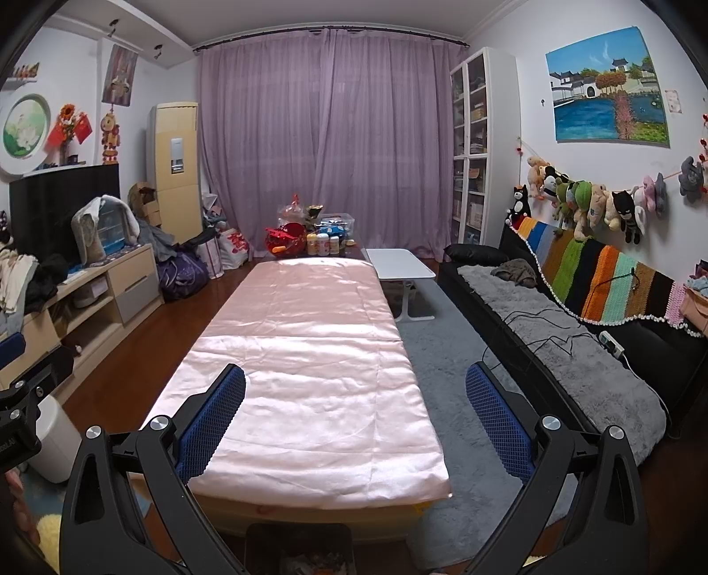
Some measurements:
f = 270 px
Question: ok so point (166, 179) and point (236, 326), which one is further away from the camera in this shot
Answer: Point (166, 179)

Question: ok so point (328, 324) and point (345, 141), which one is further away from the camera in this shot
Answer: Point (345, 141)

Question: ok so point (452, 395) and point (290, 344), which one is further away from the camera in this shot
Answer: Point (452, 395)

Question: What distance is point (311, 489) from the camera at, in centimeters? A rough figure will do.
Answer: About 30cm

Question: How far apart, point to point, are point (452, 395) and point (345, 141), in centimeters? A rough figure will do.
Answer: About 226cm

